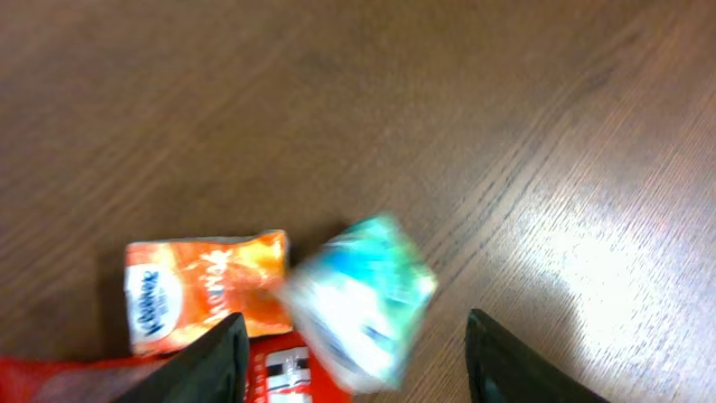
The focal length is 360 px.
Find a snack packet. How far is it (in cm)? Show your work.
Location: (199, 279)
Opposite edges: (127, 299), (279, 287)
Size in the image = √((279 − 127)² + (299 − 287)²) = 152 px
Physical size ≈ 6.9 cm
Distance from the camera = focal length × physical size ÷ size in the image = 360 × 6.9 ÷ 152 = 16.3 cm
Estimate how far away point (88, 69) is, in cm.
20.7
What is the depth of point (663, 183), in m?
0.262
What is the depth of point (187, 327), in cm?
16.5
